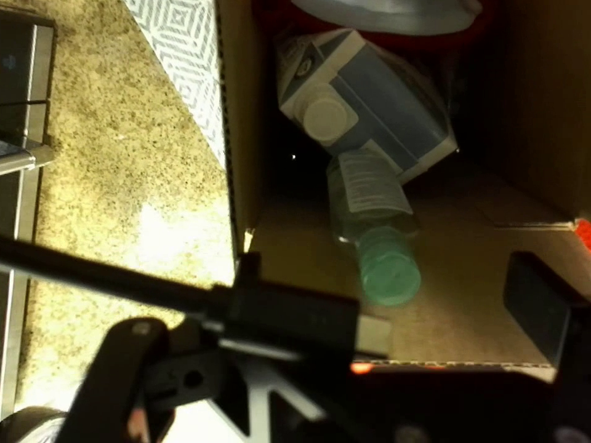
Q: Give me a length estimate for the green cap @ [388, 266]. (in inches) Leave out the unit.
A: 1.3
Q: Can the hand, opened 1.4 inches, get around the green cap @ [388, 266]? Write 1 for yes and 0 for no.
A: 1
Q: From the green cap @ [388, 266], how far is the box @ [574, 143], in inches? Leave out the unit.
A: 5.1
